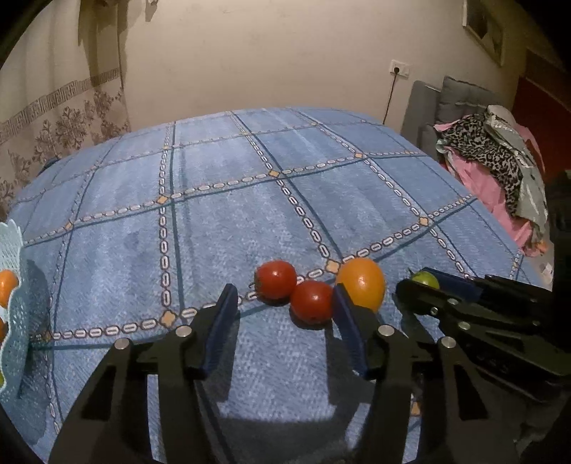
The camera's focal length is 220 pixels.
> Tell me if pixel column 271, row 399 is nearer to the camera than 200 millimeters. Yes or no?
yes
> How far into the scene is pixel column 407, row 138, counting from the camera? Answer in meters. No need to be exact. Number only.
1.28
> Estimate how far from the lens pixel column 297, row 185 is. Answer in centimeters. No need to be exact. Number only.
23
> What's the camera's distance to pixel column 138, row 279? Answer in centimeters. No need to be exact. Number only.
14
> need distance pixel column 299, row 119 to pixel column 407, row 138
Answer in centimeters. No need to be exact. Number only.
132
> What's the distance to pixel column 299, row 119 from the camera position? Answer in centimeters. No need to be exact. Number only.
38
